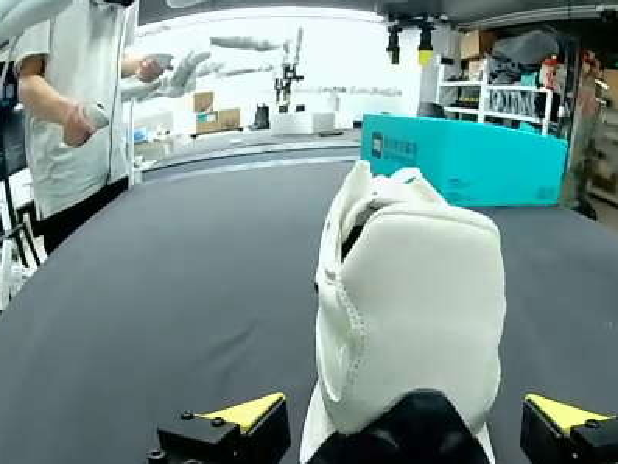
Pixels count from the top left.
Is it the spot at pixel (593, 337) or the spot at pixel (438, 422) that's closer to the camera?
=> the spot at pixel (438, 422)
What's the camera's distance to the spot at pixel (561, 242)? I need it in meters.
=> 0.348 meters
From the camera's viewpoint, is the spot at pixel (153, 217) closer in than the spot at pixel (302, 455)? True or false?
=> false
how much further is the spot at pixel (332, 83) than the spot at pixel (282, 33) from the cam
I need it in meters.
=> 2.598 meters
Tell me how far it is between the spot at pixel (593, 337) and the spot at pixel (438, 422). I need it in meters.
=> 0.215 meters
